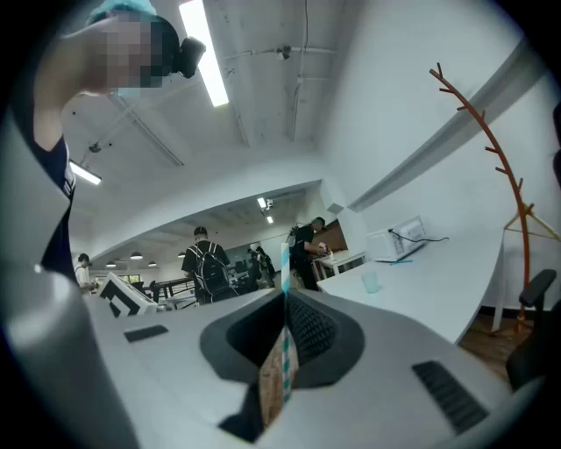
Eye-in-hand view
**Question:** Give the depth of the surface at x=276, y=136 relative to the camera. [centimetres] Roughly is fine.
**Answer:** 245 cm

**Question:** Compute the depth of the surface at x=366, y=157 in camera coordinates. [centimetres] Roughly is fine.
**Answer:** 129 cm

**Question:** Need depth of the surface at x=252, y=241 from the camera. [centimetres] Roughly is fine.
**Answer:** 556 cm

